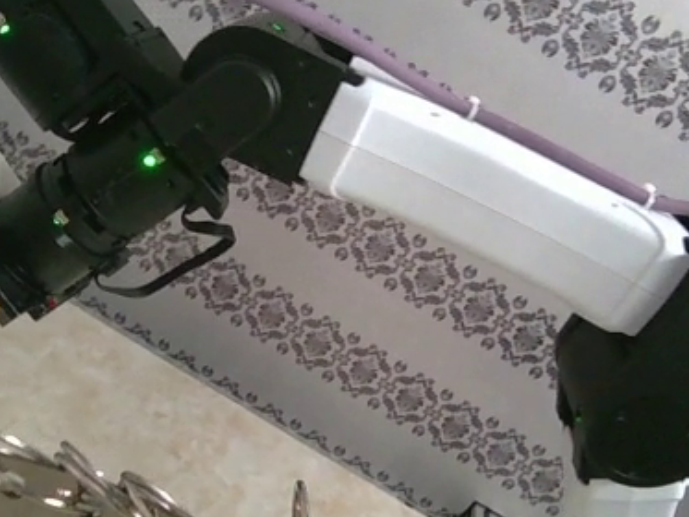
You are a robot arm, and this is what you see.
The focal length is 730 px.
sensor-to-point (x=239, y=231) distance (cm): 76.8
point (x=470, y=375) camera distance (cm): 77.6
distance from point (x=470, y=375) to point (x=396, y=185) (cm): 48.5
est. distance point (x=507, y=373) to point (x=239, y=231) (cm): 31.9
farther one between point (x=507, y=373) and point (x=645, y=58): point (x=507, y=373)
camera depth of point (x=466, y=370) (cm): 77.5
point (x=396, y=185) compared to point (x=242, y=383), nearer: point (x=396, y=185)
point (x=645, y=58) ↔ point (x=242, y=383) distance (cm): 52.2
